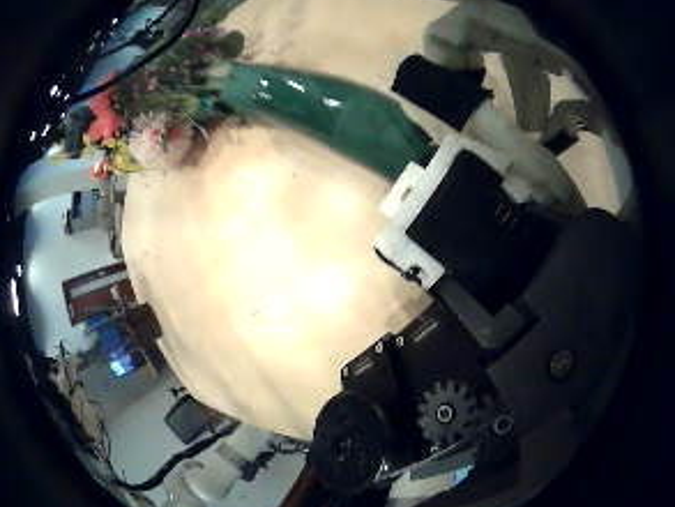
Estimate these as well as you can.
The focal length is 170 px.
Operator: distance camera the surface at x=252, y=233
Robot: 132 mm
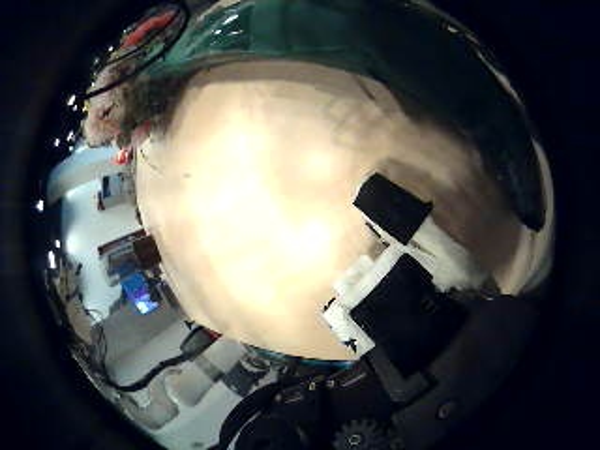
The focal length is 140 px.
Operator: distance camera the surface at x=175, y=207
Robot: 171 mm
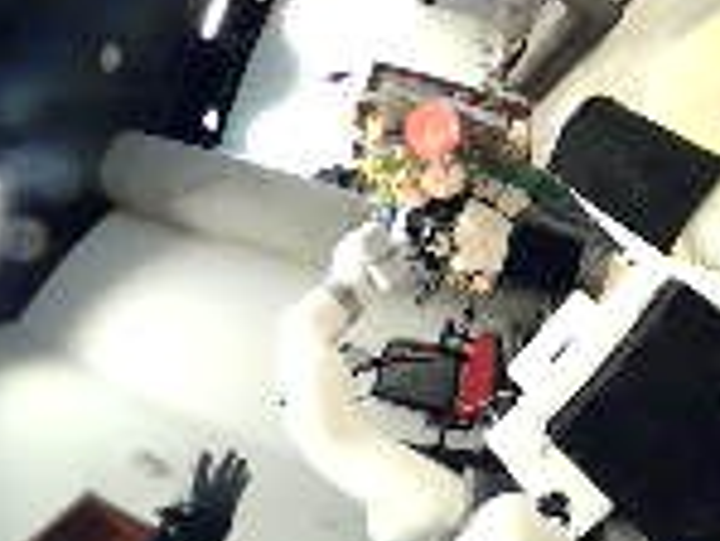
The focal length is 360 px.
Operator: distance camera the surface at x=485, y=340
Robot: 1957 mm
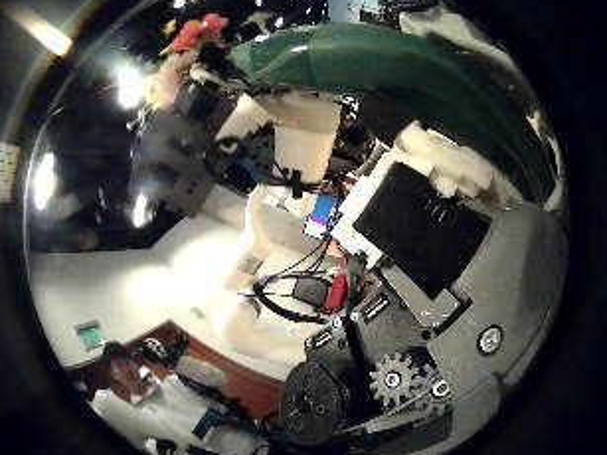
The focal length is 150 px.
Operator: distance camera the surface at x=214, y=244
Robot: 2351 mm
